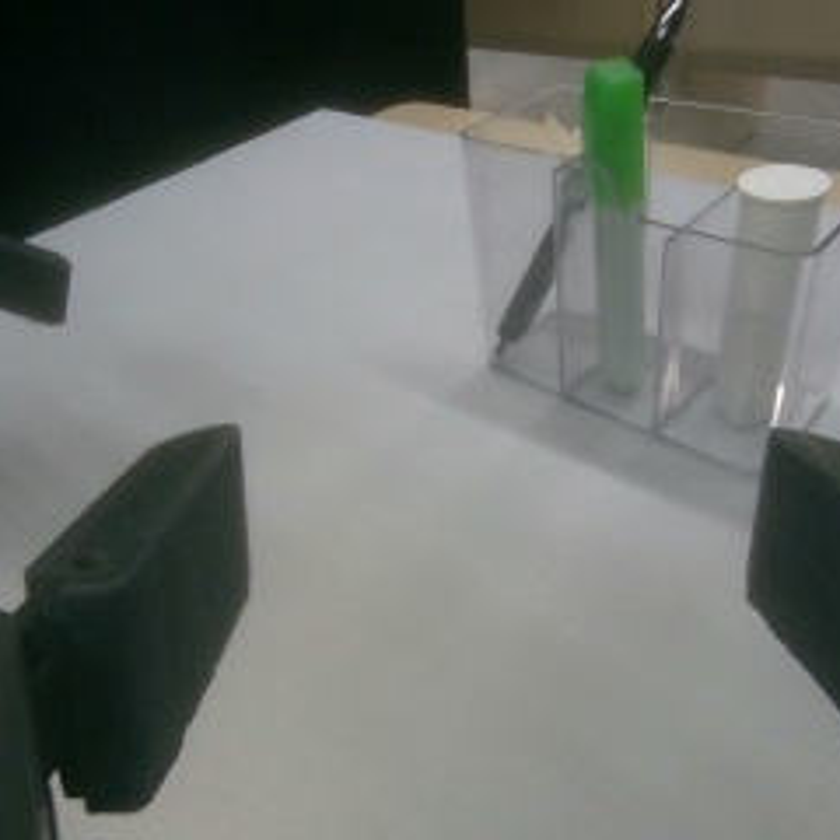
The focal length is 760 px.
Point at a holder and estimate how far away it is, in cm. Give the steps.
Location: (691, 348)
Edges: (642, 425), (683, 102)
Span in pixels = √((683 − 642)² + (425 − 102)²) = 326 px
Actual span ≈ 11.6 cm
Distance = focal length × actual span / span in pixels = 760 × 11.6 / 326 = 27.0 cm
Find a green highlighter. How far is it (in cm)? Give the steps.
Location: (614, 78)
Edges: (614, 61), (614, 393)
Span in pixels = 393 − 61 = 332 px
Actual span ≈ 11.3 cm
Distance = focal length × actual span / span in pixels = 760 × 11.3 / 332 = 25.9 cm
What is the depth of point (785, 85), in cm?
148.9
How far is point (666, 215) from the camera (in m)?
0.29
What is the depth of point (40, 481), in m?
0.31
